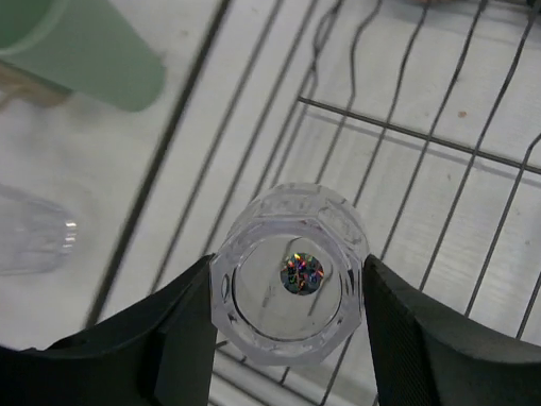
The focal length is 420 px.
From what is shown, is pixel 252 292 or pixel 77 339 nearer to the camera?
pixel 77 339

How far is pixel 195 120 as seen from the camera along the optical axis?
1.205 feet

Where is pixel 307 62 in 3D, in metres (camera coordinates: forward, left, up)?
(0.342, -0.031, 0.115)

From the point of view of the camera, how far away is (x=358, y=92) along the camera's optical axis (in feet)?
1.053

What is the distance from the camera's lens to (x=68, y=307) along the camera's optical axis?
37.4 centimetres

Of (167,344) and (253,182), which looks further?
(253,182)

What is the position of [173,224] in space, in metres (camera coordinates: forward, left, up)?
(0.354, 0.080, -0.018)

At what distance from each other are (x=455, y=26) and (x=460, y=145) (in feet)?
0.308

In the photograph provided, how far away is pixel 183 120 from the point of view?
0.372 m

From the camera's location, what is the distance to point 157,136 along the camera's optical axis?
37.7 cm

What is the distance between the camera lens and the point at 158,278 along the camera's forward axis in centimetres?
34.9

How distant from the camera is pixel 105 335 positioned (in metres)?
0.080

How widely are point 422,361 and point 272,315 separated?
0.220ft

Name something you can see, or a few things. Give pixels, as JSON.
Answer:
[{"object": "clear glass", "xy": [287, 275]}]

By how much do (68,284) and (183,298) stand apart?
32.1 cm

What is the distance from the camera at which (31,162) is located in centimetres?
42.2

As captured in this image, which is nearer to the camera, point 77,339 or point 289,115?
point 77,339

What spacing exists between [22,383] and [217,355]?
28.8 centimetres
